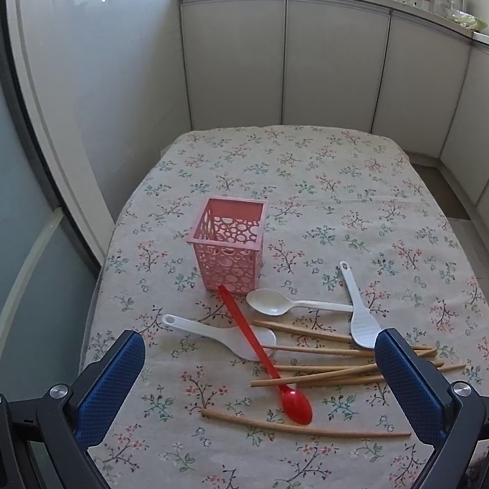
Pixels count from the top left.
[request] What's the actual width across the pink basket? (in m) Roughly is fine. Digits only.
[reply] 0.08
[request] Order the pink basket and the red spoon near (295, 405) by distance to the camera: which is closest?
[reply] red spoon
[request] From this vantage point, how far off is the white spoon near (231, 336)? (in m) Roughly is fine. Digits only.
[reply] 0.31
